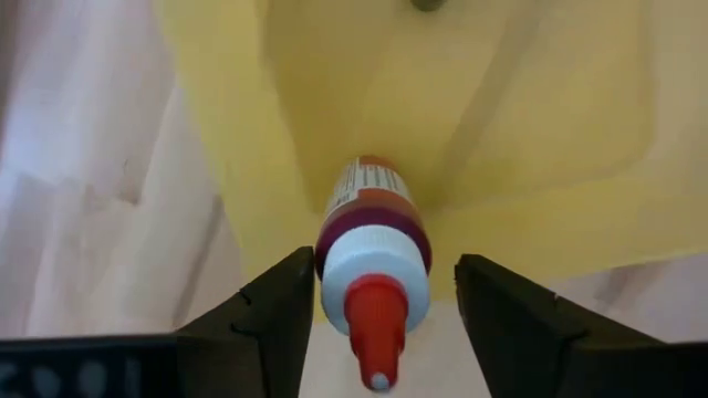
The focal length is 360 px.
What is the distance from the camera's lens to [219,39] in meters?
0.164

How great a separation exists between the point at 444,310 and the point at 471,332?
107mm

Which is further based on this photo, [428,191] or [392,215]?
[428,191]

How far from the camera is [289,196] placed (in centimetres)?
18.3

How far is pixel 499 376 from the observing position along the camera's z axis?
81mm

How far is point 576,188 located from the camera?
174mm

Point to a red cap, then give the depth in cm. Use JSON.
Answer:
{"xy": [377, 314], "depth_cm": 7.2}

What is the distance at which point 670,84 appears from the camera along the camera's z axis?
0.159 m

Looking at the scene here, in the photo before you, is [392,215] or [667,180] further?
[667,180]

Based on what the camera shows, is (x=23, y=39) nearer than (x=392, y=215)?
No

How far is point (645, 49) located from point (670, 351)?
16.6 cm

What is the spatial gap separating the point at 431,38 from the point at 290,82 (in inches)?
2.65

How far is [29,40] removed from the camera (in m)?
0.169

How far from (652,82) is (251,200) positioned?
0.196 meters

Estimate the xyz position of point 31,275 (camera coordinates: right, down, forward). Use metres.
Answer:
(-0.189, 0.043, 0.206)

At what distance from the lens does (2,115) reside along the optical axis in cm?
18.0

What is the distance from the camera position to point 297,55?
0.164m

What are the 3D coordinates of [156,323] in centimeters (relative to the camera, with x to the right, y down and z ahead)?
(-11.9, 7.2, 21.0)
